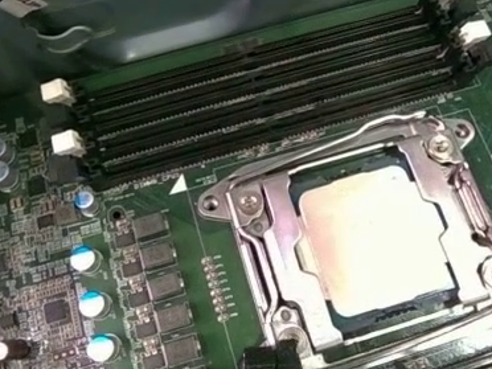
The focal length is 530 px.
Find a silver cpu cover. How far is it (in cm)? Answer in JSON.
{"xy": [397, 232], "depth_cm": 17.0}
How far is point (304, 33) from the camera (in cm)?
20.0
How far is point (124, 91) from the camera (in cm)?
19.1
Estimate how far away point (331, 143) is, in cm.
18.7
